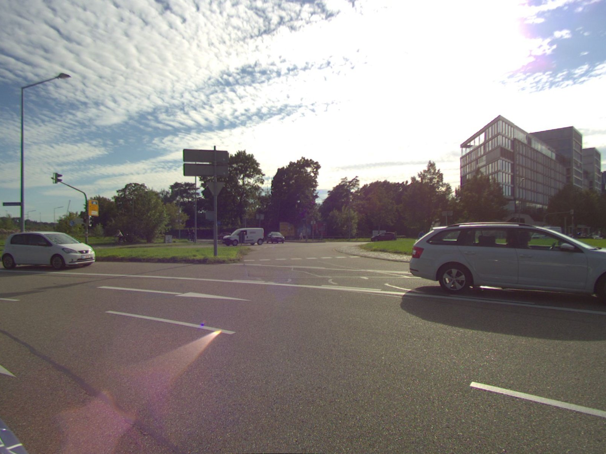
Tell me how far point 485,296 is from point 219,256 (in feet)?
41.8

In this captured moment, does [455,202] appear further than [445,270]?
Yes

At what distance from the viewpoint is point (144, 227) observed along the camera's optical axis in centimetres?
4652

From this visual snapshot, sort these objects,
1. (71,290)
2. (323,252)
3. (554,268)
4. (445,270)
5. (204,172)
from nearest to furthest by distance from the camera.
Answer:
(554,268) → (445,270) → (71,290) → (204,172) → (323,252)

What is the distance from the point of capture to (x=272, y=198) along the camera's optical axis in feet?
254

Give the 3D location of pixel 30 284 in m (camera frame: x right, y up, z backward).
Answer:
(-8.16, -1.67, -10.92)

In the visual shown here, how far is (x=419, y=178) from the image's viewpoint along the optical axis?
2665 inches

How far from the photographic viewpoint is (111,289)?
9.52 m

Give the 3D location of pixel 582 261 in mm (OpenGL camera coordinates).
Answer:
(5001, -596, -7055)

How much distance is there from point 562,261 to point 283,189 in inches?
2726

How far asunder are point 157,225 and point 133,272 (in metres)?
35.9

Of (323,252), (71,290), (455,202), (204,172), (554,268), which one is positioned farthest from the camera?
(455,202)

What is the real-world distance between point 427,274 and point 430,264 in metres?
0.22

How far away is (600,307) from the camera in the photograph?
6785 millimetres

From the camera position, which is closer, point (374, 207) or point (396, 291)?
point (396, 291)

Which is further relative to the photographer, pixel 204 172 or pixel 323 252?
pixel 323 252

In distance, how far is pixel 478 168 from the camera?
67.1 metres

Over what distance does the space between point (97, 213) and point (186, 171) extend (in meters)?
25.5

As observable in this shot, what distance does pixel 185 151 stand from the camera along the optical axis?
16516 mm

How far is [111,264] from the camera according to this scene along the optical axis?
54.3ft

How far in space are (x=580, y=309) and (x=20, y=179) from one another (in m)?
25.6

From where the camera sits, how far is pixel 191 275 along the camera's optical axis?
1231cm

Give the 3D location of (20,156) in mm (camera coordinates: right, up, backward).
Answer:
(-16275, 3946, -20956)
